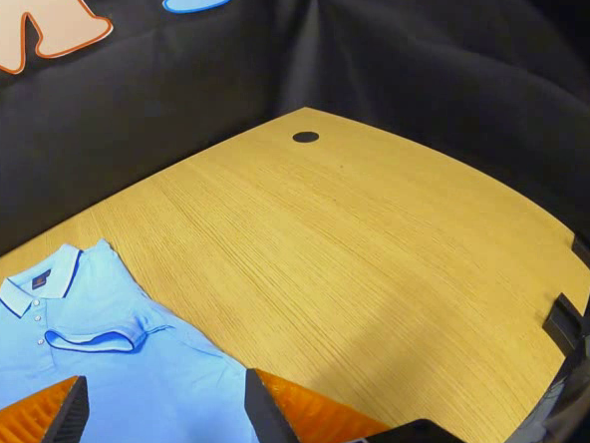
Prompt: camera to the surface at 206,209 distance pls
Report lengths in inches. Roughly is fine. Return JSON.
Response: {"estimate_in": 19}

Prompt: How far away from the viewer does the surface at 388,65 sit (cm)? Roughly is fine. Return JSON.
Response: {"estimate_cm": 78}

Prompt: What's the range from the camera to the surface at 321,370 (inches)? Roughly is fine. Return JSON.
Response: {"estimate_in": 10}

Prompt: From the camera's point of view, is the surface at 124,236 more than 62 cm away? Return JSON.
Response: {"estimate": false}

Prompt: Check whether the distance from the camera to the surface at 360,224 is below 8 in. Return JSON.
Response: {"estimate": false}

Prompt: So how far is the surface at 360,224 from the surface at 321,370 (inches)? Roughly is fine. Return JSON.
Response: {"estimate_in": 9}

